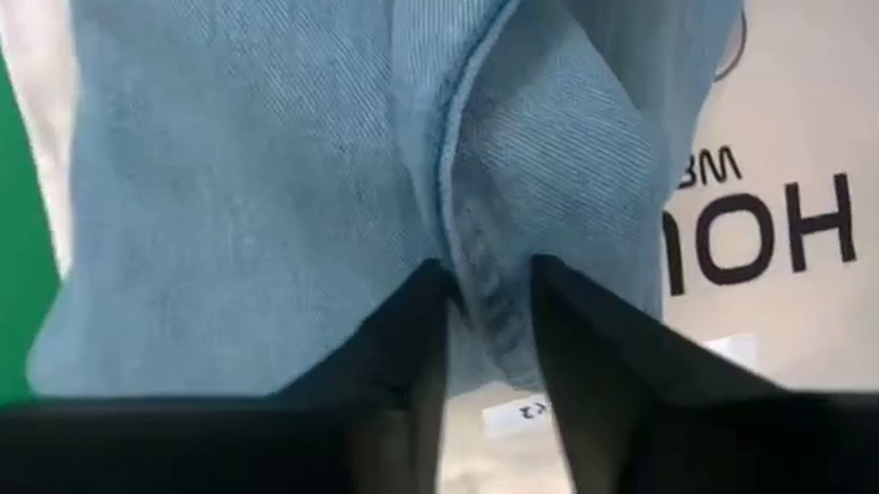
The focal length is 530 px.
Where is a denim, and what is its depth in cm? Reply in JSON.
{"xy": [435, 22], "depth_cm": 10.3}
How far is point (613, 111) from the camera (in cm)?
10.8
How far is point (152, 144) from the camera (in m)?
0.135
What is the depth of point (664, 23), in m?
0.162
